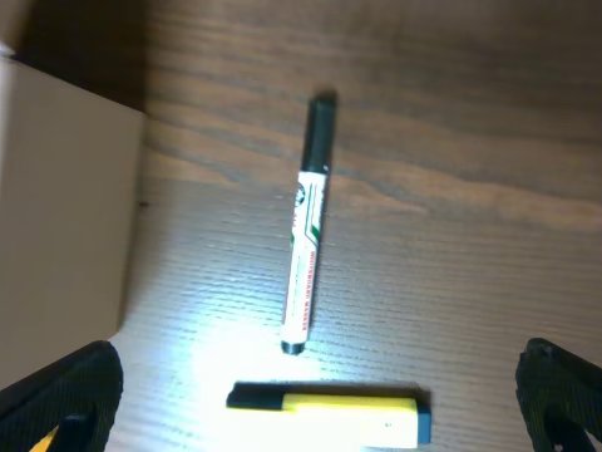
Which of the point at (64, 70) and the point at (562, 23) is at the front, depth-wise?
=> The point at (562, 23)
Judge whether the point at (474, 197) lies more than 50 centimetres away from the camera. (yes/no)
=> No
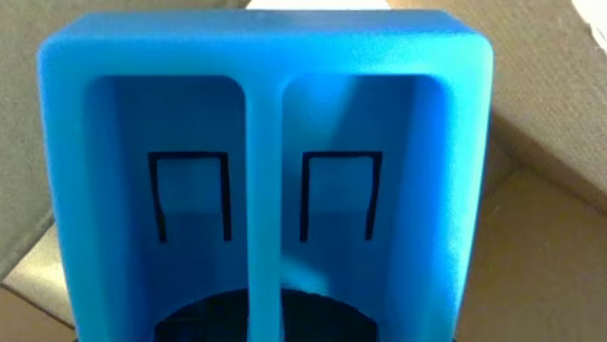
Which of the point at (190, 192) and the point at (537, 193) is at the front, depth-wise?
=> The point at (190, 192)
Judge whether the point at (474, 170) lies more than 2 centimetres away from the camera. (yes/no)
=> Yes
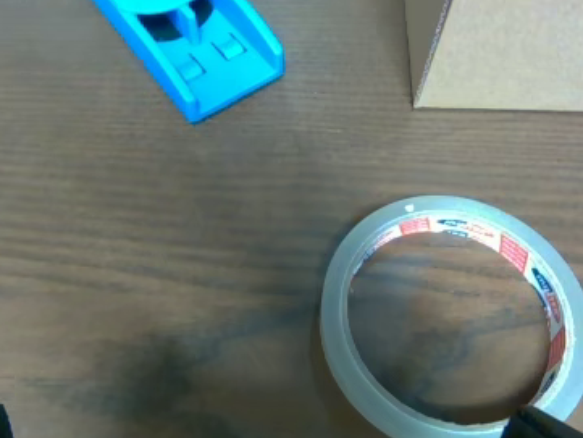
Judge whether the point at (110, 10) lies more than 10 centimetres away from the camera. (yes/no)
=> Yes
